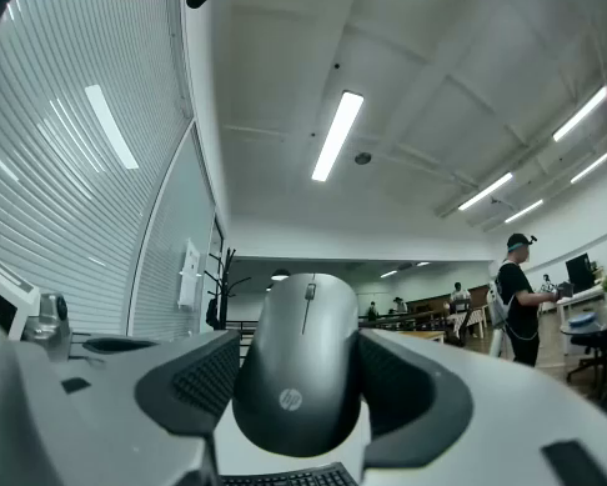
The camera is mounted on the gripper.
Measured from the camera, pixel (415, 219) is 4.16 meters away.
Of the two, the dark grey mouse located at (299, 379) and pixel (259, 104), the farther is pixel (259, 104).
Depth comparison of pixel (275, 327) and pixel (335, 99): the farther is pixel (335, 99).
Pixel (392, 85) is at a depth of 1.85 meters.
